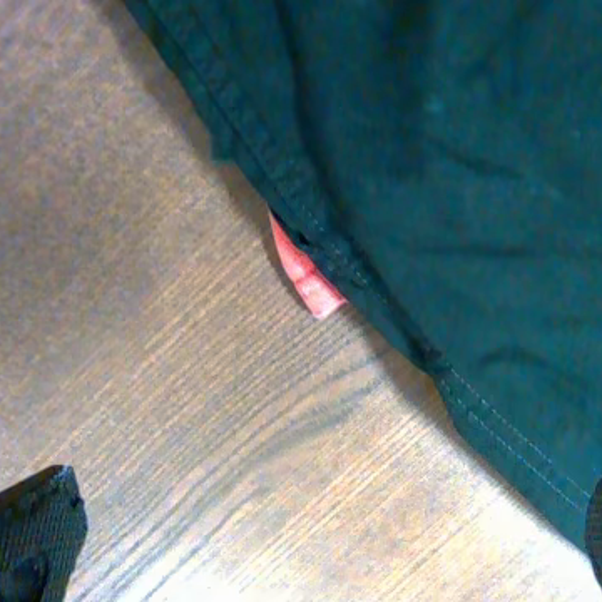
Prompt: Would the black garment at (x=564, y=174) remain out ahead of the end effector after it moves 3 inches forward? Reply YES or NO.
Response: YES.

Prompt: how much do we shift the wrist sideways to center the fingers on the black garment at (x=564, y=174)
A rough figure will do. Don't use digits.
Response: Three inches to the right.

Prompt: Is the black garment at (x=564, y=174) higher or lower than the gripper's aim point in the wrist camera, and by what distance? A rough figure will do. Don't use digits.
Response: One inch up.

